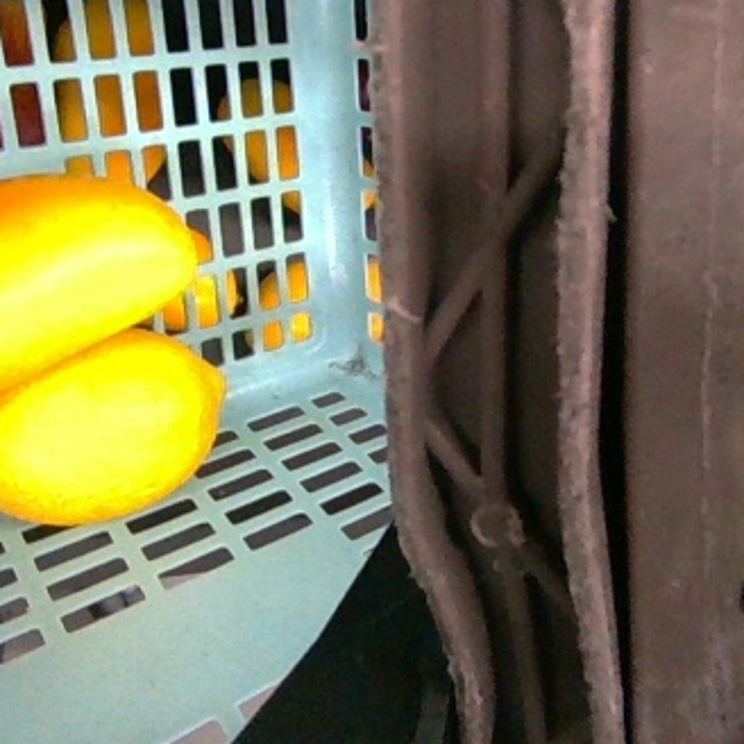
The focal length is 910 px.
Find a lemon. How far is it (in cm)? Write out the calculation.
Location: (110, 429)
Opposite edges: (53, 368), (126, 514)
Span in pixels = sqrt((126 - 53)**2 + (514 - 368)**2) = 163 px
True span ~ 5.3 cm
Distance from the camera = focal length * true span / span in pixels = 910 * 5.3 / 163 = 29.6 cm
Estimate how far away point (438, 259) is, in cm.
7.5
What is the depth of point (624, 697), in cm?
7.0
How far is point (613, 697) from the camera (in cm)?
6.8
